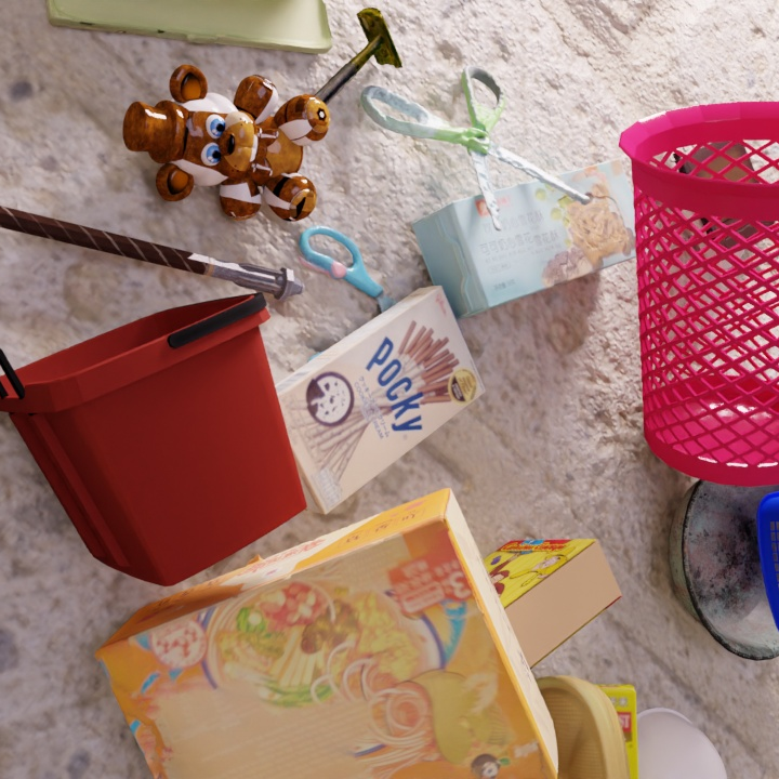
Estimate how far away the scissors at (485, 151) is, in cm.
67.6
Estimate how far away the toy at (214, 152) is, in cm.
59.0
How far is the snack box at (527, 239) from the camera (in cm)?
70.4
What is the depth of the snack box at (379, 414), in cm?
63.1
